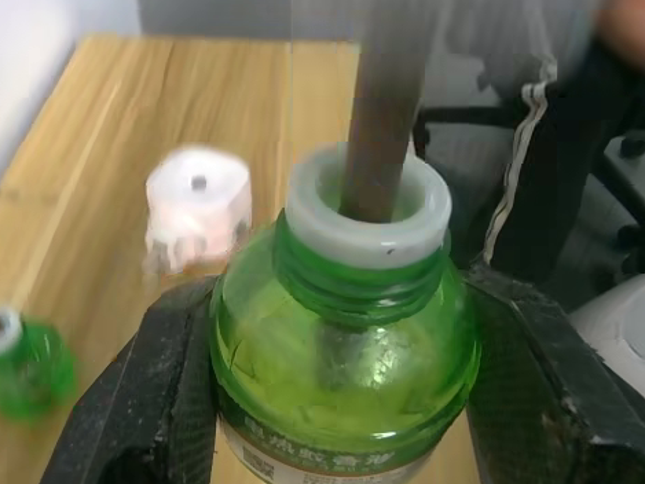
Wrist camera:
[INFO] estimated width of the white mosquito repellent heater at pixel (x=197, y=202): 0.059 meters.
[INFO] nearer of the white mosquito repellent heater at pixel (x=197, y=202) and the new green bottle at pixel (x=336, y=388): The new green bottle.
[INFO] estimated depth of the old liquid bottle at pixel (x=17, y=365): 0.248 meters.
